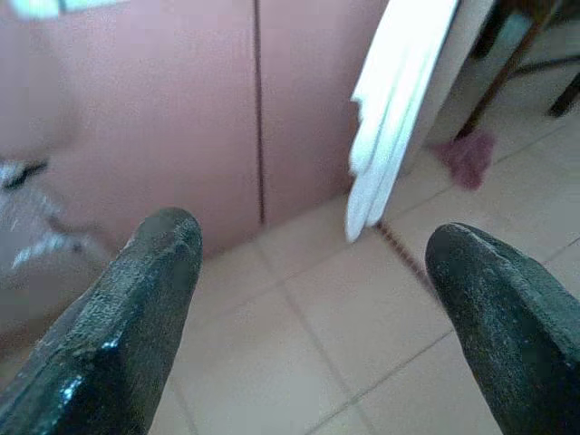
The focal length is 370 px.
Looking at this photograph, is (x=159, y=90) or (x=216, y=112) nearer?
(x=159, y=90)

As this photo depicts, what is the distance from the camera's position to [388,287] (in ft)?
2.821

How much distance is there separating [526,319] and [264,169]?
69.2 centimetres

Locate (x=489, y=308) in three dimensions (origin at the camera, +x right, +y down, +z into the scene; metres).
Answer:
(0.041, 0.019, 0.074)

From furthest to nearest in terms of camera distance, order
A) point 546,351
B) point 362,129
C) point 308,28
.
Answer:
point 362,129 → point 308,28 → point 546,351

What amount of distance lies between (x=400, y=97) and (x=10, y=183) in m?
0.551

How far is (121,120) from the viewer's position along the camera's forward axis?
48.6cm

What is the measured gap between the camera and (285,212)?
91.1 centimetres

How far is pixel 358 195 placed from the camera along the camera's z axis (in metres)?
0.770

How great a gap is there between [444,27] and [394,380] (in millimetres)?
669

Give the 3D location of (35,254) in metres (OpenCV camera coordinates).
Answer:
(-0.405, 0.061, 0.572)

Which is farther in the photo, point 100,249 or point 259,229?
point 259,229

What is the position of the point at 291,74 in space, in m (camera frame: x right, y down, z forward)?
(0.000, -0.224, 0.574)

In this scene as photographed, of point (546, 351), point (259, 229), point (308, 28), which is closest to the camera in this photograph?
point (546, 351)

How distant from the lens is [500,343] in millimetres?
70

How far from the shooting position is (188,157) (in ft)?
1.981

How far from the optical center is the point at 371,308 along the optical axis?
2.744 ft

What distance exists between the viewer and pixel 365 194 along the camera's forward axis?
0.759m

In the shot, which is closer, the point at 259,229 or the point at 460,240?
the point at 460,240

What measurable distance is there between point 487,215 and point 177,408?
2.866ft

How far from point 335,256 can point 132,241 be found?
2.728 ft

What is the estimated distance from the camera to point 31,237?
0.541 meters

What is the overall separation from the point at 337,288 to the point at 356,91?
1.492ft
